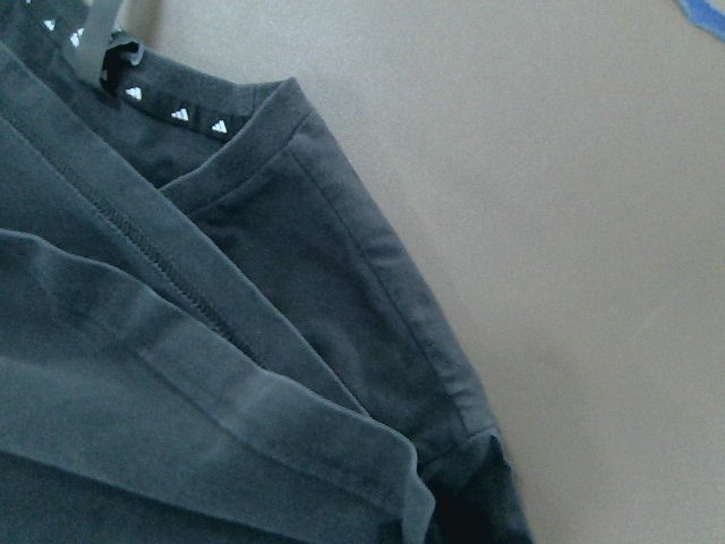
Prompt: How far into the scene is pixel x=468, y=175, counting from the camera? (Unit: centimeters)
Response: That's 19.8 centimeters.

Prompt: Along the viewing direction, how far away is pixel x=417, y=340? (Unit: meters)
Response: Roughly 0.192 meters from the viewpoint.

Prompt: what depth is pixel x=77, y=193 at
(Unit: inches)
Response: Maybe 7.8 inches.

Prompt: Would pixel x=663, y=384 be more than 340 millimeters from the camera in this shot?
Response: no

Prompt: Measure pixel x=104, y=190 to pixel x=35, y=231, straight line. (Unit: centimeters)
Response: They're about 3.0 centimeters apart.

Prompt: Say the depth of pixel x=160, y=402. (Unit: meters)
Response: Approximately 0.181 meters.

